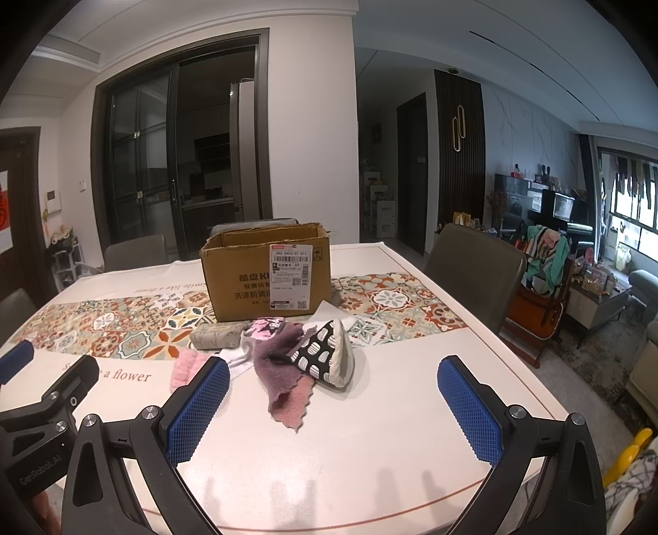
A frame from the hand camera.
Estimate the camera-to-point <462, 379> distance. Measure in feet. approx. 0.3 feet
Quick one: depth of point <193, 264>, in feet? approx. 2.7 feet
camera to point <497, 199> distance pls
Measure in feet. approx. 7.7 feet
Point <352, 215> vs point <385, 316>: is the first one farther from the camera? yep
